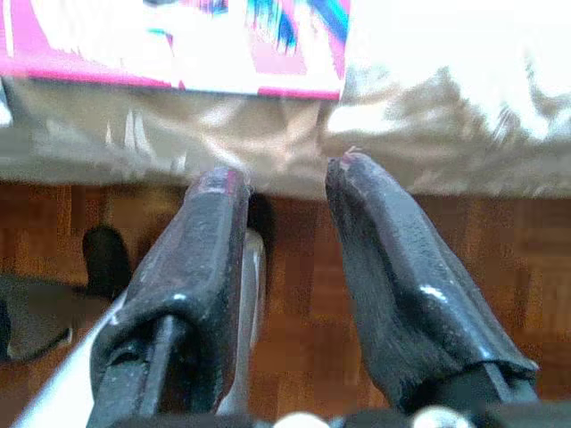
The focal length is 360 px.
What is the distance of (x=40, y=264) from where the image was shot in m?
0.687

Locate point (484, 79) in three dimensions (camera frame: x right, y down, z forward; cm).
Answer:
(13.1, -8.5, 23.2)

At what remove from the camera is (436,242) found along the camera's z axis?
0.064 meters

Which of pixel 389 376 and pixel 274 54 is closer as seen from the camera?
pixel 389 376

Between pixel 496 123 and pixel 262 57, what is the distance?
168 millimetres

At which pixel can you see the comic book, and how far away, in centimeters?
(178, 44), 21.6 centimeters

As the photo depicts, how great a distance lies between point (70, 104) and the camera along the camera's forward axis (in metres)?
0.236

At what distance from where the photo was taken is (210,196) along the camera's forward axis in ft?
0.239

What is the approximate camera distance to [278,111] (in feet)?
0.766

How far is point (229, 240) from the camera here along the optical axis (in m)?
0.065

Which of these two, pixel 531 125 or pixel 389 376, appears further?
pixel 531 125

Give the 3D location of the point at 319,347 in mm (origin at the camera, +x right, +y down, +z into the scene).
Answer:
(70, 272, 700)

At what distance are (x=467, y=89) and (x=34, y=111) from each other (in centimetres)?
28.8

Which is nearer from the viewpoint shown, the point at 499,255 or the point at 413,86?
the point at 413,86

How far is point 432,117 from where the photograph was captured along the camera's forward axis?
24.5cm

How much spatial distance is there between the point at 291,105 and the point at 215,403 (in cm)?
19.5

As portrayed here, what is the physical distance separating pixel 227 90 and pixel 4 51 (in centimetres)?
13.7

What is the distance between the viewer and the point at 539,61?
22.9cm
